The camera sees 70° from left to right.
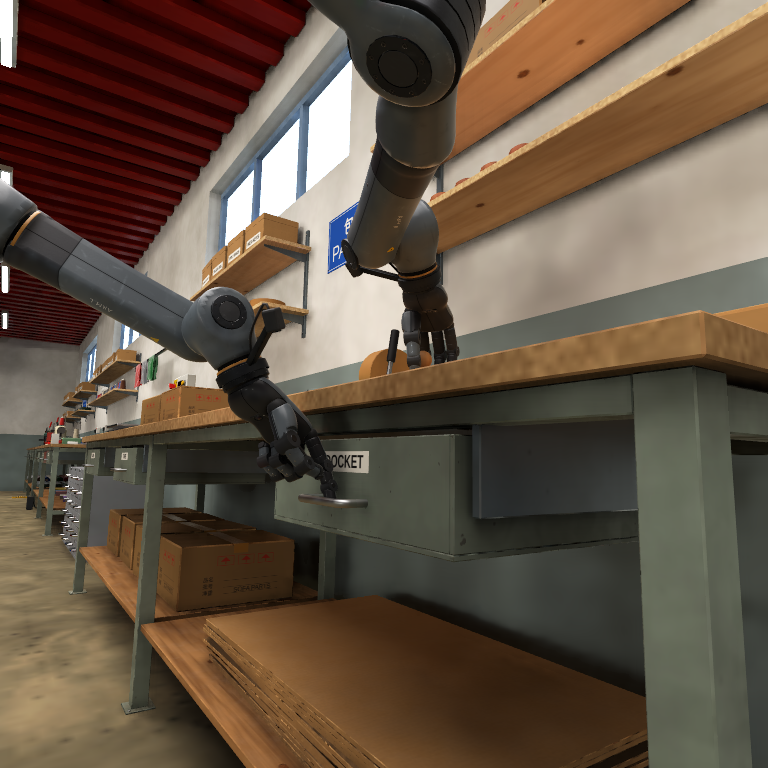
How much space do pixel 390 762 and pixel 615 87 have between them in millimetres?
1421

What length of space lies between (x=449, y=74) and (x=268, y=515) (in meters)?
2.512

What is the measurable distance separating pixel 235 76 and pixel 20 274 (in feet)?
17.377

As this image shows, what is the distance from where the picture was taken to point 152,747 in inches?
54.29

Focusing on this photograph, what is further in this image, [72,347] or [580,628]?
[72,347]

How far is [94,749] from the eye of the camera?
1364mm

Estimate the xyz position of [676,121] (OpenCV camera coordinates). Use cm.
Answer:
(56.3, -50.6, 105.9)

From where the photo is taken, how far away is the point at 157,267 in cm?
554.8

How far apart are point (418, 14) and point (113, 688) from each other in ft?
6.582

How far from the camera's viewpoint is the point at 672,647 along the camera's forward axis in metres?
0.357

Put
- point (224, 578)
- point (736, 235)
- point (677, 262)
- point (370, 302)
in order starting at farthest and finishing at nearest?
point (370, 302), point (224, 578), point (677, 262), point (736, 235)

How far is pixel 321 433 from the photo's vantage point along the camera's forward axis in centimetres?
79.0

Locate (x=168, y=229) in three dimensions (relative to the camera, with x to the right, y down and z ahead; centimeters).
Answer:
(-207.1, -148.4, 528.3)

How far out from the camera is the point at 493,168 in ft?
4.109

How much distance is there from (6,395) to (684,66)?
1264.5cm

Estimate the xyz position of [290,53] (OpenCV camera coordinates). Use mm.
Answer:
(-518, -1832, 3047)

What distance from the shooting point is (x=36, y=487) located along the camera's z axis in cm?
808.2

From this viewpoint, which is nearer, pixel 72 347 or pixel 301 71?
pixel 301 71

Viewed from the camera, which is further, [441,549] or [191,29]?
[191,29]

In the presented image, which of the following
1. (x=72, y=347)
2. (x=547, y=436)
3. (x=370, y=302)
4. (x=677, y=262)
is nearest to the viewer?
(x=547, y=436)

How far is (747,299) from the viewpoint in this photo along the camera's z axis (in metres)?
1.007

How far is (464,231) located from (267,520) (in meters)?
1.762

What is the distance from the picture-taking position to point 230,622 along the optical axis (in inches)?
51.99
